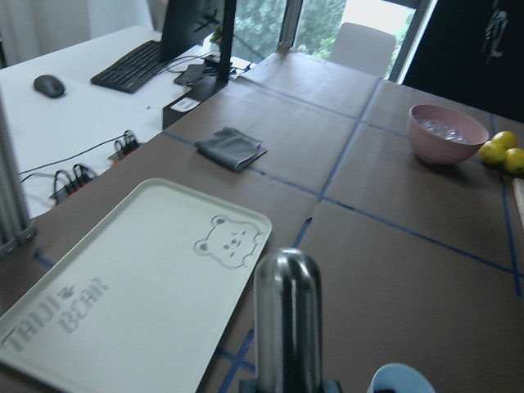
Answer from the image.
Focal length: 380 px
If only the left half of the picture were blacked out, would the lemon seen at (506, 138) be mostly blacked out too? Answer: no
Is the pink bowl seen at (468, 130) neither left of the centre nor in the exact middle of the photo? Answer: yes
